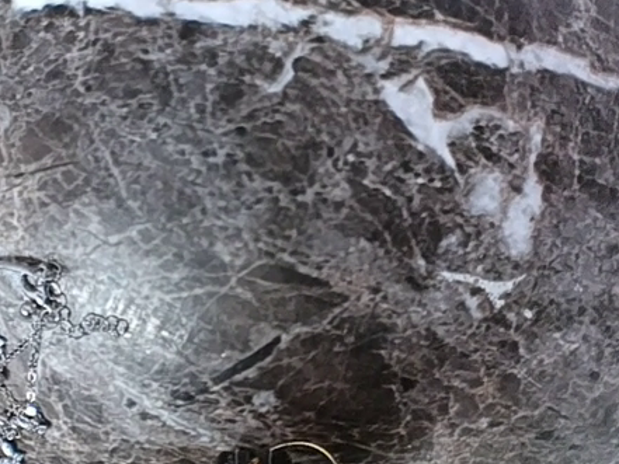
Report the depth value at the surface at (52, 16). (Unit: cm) The depth is 8.4cm.
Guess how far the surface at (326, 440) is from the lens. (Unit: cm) 9.6cm or so.
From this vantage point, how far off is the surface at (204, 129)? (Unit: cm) About 8.8cm.
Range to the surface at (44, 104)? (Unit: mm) Somewhere near 86mm.
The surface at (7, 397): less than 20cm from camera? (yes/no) Yes.
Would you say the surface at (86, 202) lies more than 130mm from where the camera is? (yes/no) No.
